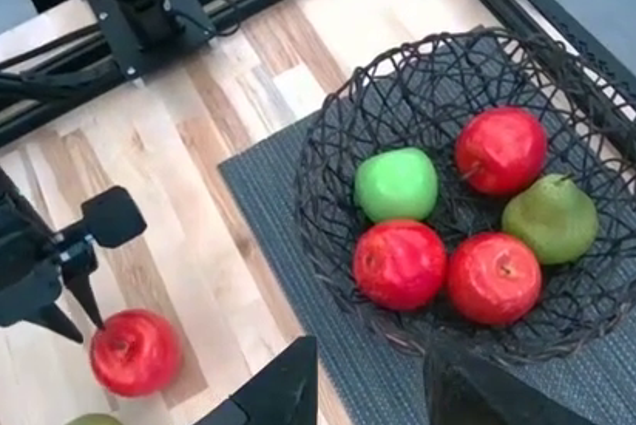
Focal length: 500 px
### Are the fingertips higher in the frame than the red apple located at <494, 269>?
no

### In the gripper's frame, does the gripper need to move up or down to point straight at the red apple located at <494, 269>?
down

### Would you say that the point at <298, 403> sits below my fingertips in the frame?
yes

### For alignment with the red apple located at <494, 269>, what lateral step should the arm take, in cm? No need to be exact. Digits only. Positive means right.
13

